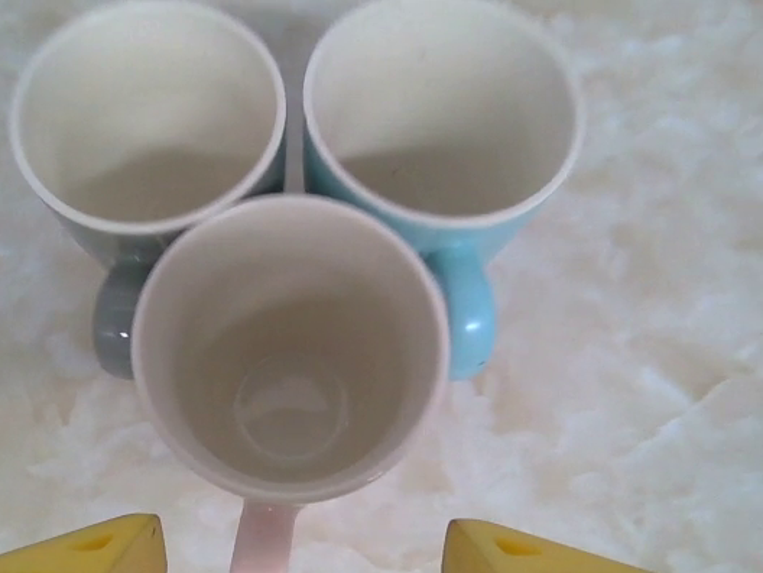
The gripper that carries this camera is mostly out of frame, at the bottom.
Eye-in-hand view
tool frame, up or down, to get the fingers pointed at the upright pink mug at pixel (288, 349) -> down
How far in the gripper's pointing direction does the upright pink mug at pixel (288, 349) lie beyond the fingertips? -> 0.146 m
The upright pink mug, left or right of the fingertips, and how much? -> left by 0.007 m
